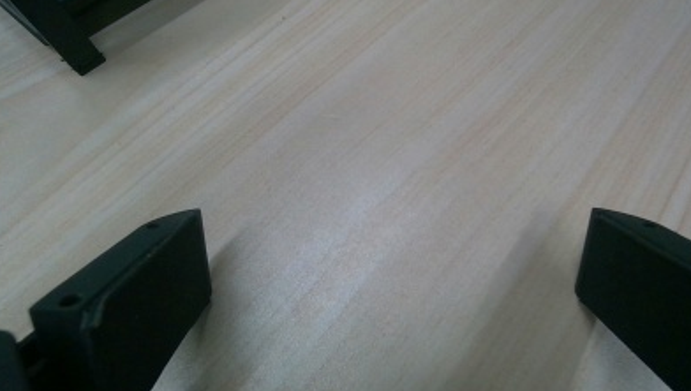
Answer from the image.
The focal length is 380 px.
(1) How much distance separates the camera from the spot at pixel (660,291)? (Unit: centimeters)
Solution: 7.3 cm
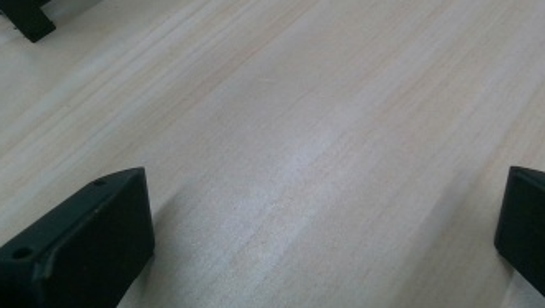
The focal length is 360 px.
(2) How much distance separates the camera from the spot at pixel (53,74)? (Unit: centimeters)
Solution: 18.5 cm
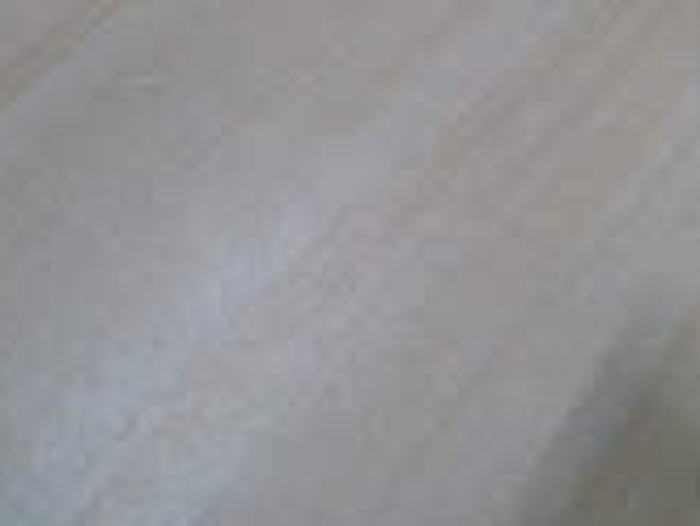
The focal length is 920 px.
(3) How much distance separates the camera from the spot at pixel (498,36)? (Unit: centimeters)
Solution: 17.7 cm
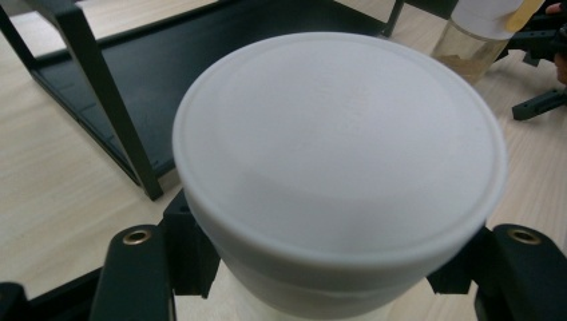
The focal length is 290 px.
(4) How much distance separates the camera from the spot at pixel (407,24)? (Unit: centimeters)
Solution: 45.2 cm
